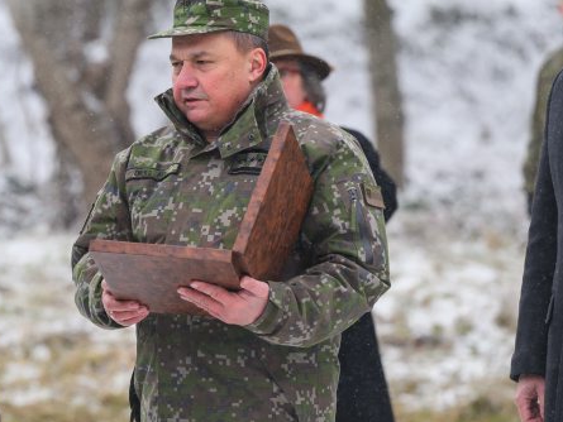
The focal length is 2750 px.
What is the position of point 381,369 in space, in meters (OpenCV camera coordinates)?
(0.35, 0.56, 9.72)

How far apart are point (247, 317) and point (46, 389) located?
13504 millimetres

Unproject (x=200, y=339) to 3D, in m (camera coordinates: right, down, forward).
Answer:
(-0.20, 0.32, 6.81)

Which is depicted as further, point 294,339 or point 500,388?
point 500,388

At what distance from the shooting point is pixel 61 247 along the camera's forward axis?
2760cm

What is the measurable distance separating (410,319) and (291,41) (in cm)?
1209

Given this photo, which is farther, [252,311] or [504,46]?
[504,46]

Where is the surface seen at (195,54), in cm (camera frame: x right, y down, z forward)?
(-22, -40, 699)

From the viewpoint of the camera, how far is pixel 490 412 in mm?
17300

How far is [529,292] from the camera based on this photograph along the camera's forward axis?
7.53 meters

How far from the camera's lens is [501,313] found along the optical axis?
21.3 metres

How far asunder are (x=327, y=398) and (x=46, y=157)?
124 feet

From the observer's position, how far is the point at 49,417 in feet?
60.0

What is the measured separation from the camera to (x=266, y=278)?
6537 mm

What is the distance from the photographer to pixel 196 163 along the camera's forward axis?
7035mm

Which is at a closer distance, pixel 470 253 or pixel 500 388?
pixel 500 388

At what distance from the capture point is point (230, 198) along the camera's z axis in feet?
22.2

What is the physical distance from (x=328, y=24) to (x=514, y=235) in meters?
17.8

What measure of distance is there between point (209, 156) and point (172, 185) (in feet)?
0.40

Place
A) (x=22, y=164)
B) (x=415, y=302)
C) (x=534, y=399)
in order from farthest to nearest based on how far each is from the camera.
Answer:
(x=22, y=164) → (x=415, y=302) → (x=534, y=399)

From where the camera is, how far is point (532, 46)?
156ft

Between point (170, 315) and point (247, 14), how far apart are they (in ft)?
2.63

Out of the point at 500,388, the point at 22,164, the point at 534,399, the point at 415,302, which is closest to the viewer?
the point at 534,399
